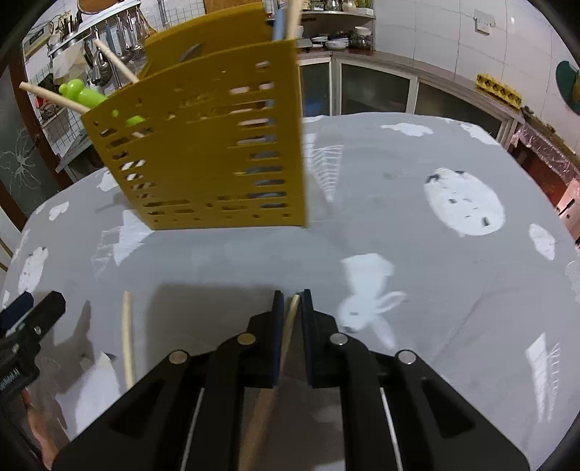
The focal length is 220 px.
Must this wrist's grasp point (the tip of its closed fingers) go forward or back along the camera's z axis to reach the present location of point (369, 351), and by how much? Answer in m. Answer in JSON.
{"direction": "back", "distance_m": 0.059}

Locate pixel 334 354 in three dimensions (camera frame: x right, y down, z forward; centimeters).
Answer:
(1.6, 4.3, 7.4)

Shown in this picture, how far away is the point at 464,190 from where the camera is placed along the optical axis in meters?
0.18

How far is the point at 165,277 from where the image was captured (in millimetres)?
151

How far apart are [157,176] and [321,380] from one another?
0.16m

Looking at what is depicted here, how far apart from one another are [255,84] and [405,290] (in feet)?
0.49

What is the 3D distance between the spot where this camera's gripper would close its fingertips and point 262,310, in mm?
20

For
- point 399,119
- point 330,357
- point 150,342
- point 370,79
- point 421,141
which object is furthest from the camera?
point 370,79

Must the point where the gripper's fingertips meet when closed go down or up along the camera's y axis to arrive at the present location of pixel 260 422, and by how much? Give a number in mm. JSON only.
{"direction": "down", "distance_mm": 65}

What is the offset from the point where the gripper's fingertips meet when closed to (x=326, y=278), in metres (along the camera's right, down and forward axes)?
(0.022, -0.010, 0.013)

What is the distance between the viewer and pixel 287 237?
166mm

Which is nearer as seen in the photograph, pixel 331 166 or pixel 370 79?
pixel 331 166

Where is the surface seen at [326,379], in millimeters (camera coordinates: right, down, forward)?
(12, 49, 65)

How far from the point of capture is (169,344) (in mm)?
120

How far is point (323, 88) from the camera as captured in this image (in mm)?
1145

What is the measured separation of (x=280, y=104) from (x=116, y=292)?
0.623 feet

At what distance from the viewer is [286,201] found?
154mm

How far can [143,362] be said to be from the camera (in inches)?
4.36

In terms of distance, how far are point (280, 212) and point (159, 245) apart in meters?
0.11

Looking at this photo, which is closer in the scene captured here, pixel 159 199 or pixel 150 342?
pixel 150 342

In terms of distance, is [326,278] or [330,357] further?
[326,278]

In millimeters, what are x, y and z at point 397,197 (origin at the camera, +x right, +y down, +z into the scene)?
(93, -35, 178)

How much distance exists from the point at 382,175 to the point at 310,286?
0.13 metres

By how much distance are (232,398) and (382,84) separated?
134.3cm

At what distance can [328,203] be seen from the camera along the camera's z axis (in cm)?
18.1

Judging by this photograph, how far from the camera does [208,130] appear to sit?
0.358 feet

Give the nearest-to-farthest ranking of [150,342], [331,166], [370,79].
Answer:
[150,342]
[331,166]
[370,79]
